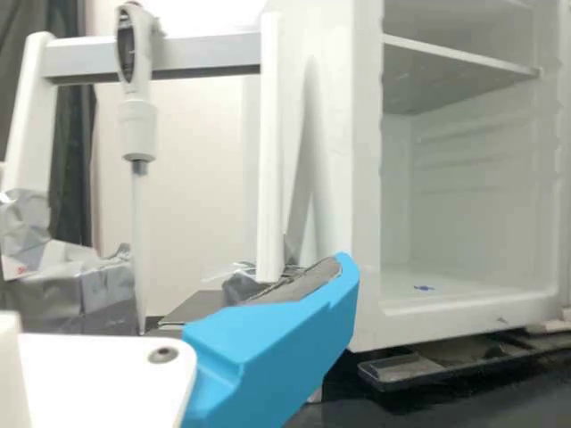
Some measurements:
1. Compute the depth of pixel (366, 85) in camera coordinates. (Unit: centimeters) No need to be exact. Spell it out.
Thirty-eight centimetres.
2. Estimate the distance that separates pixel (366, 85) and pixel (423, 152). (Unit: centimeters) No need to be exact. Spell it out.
Thirty-nine centimetres.
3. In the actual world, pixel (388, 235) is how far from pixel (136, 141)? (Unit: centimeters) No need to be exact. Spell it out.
Forty-nine centimetres.
